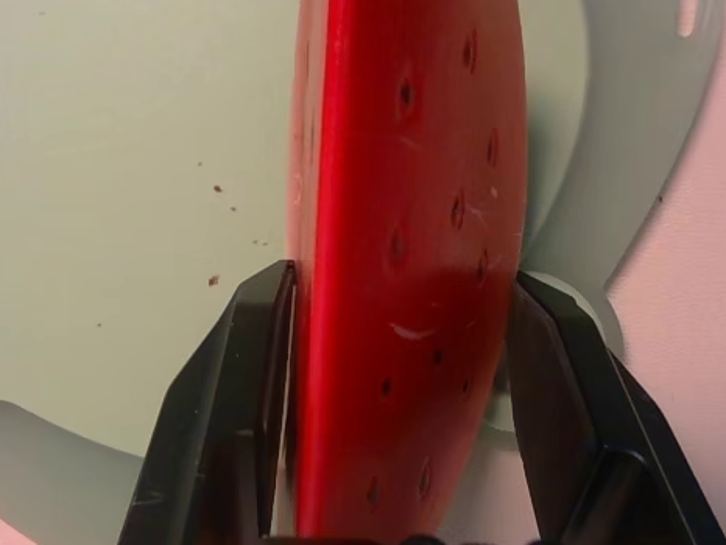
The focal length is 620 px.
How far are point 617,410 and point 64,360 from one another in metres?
0.126

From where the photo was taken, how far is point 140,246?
0.473 ft

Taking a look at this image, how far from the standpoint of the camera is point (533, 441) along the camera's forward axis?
0.340ft

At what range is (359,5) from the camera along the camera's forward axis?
2.68 inches

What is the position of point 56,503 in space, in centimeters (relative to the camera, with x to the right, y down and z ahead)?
(-7.7, 5.8, 15.3)

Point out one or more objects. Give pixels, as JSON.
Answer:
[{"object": "watermelon wedge", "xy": [407, 192]}]

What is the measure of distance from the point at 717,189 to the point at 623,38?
36 mm

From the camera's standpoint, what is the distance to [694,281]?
0.423ft

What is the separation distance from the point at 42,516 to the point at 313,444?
11.5 centimetres

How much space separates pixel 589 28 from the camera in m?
0.125

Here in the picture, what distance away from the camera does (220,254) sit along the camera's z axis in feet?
0.463

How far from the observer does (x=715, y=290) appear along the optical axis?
0.421 ft

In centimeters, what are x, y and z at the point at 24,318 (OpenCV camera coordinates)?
(-8.5, 1.1, 15.0)

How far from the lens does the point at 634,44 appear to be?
0.409ft

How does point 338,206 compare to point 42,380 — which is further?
point 42,380

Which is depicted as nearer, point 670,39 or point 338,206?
point 338,206

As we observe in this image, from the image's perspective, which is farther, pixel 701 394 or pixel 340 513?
pixel 701 394
